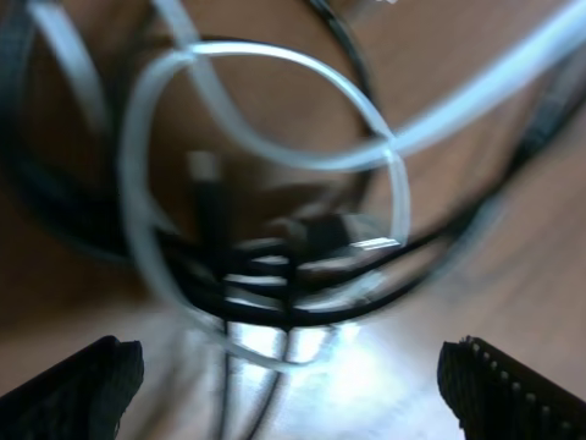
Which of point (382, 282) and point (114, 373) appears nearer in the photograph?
point (114, 373)

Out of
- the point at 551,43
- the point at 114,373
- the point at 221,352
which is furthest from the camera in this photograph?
the point at 551,43

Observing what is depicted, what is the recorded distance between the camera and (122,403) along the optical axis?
101mm

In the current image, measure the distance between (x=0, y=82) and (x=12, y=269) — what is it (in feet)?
0.17

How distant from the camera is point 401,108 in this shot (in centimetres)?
15.7

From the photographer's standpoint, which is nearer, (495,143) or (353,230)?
(353,230)

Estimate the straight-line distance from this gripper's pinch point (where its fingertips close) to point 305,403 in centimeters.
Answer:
7.3

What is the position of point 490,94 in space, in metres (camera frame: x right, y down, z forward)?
(0.087, -0.055, 0.174)

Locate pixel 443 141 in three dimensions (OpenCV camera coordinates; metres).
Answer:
(0.064, -0.033, 0.167)

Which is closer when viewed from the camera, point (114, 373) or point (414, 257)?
point (114, 373)

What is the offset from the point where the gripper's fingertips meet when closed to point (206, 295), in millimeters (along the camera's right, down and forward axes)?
(-28, -8, 40)

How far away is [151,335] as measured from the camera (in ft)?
0.43

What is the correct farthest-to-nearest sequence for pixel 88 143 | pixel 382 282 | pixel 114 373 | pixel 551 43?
1. pixel 551 43
2. pixel 382 282
3. pixel 88 143
4. pixel 114 373

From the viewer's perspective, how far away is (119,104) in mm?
119

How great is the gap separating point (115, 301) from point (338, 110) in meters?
0.10

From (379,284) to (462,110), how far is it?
8.2 centimetres

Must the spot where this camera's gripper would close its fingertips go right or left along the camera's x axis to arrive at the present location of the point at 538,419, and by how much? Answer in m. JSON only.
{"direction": "right", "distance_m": 0.043}

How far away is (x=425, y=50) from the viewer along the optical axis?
0.16 metres

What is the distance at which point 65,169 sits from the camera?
115mm

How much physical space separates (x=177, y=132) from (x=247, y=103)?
0.083 ft

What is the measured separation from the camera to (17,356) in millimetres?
116

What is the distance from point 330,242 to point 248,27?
0.08 m

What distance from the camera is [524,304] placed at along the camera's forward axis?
199 millimetres

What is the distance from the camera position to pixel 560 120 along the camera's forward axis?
19.4 centimetres

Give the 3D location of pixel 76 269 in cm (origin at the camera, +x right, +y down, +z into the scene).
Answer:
(-6.5, 1.5, 11.9)

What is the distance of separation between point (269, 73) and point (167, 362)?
10.3 cm

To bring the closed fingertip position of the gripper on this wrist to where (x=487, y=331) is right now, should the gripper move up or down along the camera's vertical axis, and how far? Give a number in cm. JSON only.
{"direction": "down", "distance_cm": 2.0}
